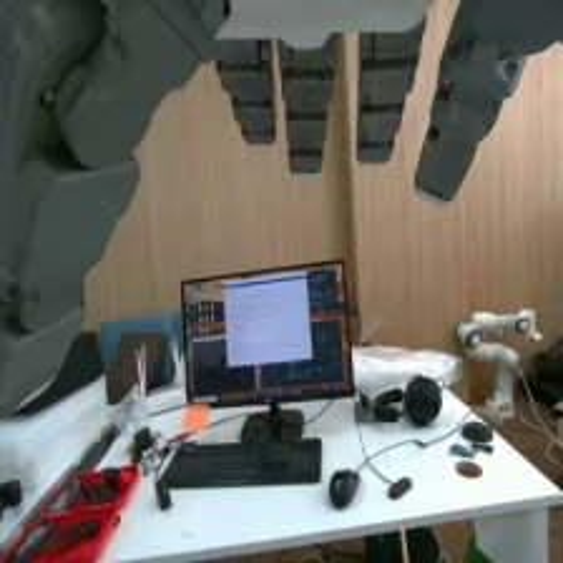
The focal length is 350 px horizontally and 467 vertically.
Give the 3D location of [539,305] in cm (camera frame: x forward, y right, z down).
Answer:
(274.3, 204.1, 15.2)

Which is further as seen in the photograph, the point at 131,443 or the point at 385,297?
the point at 385,297

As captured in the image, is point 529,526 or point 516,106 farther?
point 516,106

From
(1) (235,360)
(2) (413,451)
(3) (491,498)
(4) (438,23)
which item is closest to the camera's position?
(3) (491,498)

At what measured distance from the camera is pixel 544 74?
263.9 centimetres

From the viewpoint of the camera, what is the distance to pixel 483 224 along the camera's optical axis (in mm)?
2678

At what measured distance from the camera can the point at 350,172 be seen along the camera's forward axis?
2.631 metres

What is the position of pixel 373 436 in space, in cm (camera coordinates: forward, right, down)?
(102.1, 26.2, 34.9)

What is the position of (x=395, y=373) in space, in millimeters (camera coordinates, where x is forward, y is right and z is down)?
(1148, 370, 234)

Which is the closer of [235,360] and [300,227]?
[235,360]

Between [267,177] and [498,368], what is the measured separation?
2030 mm

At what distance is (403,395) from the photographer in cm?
114.9

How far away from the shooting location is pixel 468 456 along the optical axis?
88.9cm

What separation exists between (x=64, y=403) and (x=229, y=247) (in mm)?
1721

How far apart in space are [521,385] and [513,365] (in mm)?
630

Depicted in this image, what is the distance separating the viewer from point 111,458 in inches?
42.58

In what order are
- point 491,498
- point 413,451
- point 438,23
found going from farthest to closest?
point 438,23 → point 413,451 → point 491,498

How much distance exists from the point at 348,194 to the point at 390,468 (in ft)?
6.760

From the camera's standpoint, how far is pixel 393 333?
2621 millimetres

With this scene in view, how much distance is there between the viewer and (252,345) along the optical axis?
3.636ft

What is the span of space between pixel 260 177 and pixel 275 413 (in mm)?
1842

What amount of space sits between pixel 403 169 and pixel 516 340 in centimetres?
140.1

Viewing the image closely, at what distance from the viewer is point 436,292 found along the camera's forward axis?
2.637 m
